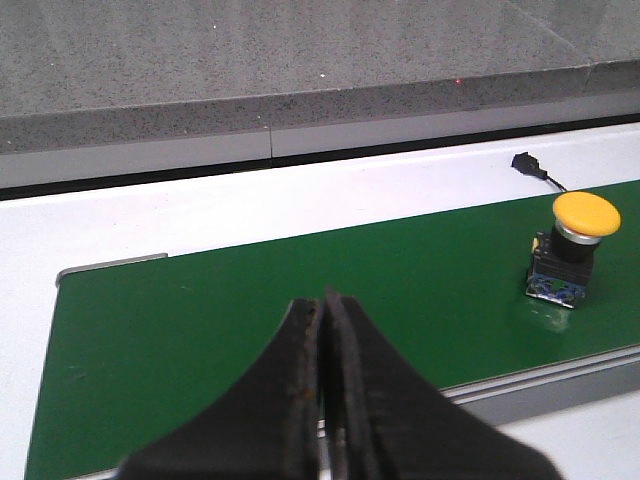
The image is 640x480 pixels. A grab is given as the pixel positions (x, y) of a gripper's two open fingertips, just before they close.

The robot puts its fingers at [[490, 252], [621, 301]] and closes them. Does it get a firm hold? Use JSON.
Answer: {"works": false, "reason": "misses"}

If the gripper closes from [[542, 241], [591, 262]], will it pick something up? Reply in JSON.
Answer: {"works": false, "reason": "too_narrow"}

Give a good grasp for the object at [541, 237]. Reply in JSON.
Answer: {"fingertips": [[524, 227], [619, 265]]}

